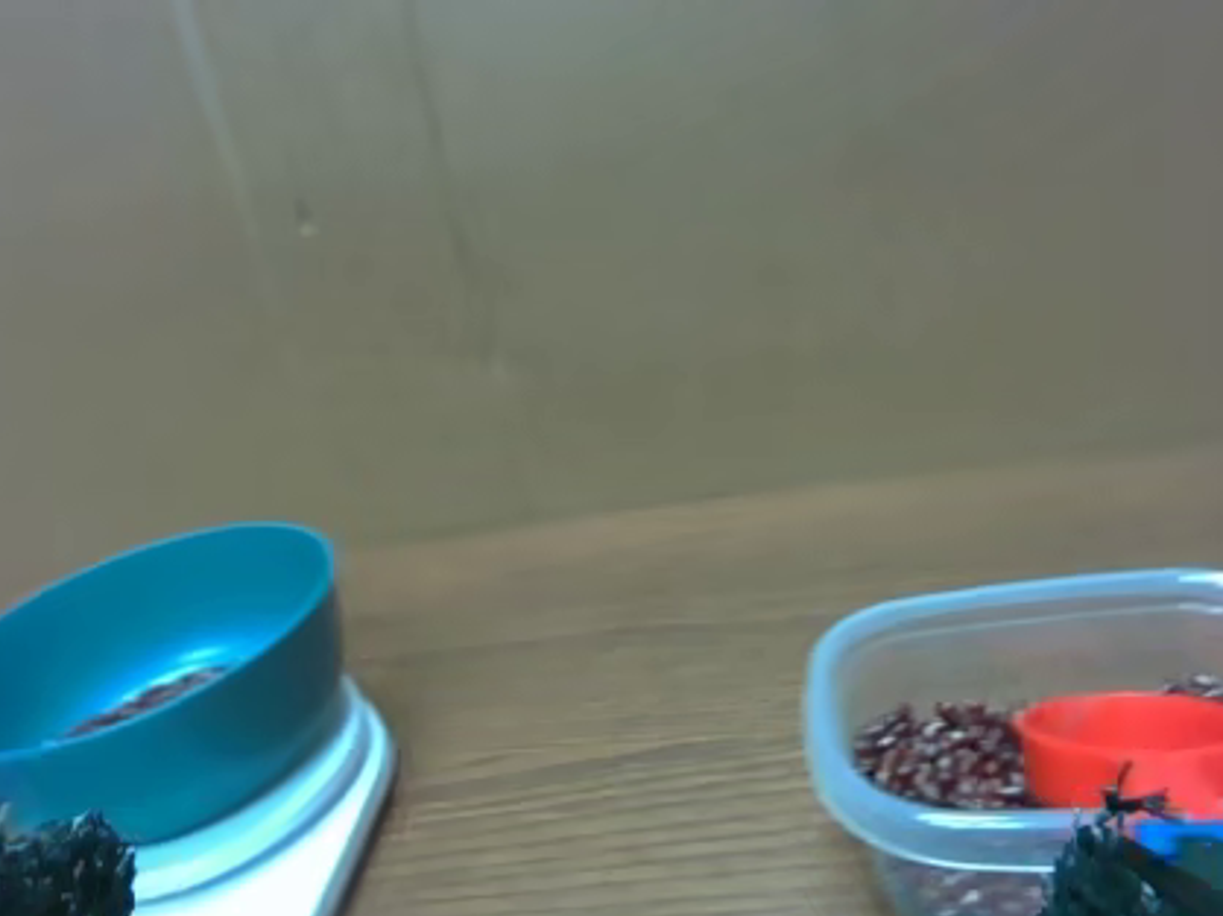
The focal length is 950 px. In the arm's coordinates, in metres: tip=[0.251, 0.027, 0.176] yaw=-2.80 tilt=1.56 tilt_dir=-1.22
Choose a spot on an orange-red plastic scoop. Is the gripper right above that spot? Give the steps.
Orange-red plastic scoop: at (1203, 776)
Going straight down, the gripper lands: below the picture
Offset right in the picture: about 0.136 m
Offset up in the picture: about 0.126 m
Picture right, in the arm's axes = (cos(yaw), sin(yaw)) = (cos(-2.80), sin(-2.80)) = (-0.942, -0.335)
Picture up, in the arm's axes = (-sin(yaw), cos(yaw)) = (0.335, -0.942)
Move = offset right * picture right + offset up * picture up = 0.136 * (-0.942, -0.335) + 0.126 * (0.335, -0.942) = (-0.086, -0.164) m
Target = tip + move = (0.251, 0.027) + (-0.086, -0.164) = (0.165, -0.137) m
Length of the move = sqrt((-0.086)^2 + (-0.164)^2) = 0.185 m
Lined up (within 0.02 m)? 0.185 >= 0.02, so no
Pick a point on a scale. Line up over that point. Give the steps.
Scale: at (241, 888)
Going straight down, the gripper lands: below the picture
Offset right in the picture: about -0.168 m
Offset up in the picture: about 0.184 m
Picture right, in the arm's axes = (cos(yaw), sin(yaw)) = (cos(-2.80), sin(-2.80)) = (-0.942, -0.335)
Picture up, in the arm's axes = (-sin(yaw), cos(yaw)) = (0.335, -0.942)
Move = offset right * picture right + offset up * picture up = -0.168 * (-0.942, -0.335) + 0.184 * (0.335, -0.942) = (0.220, -0.117) m
Target = tip + move = (0.251, 0.027) + (0.220, -0.117) = (0.471, -0.090) m
Length of the move = sqrt(0.220^2 + (-0.117)^2) = 0.249 m
Lined up to begin with (within 0.02 m)? 0.249 >= 0.02, so no
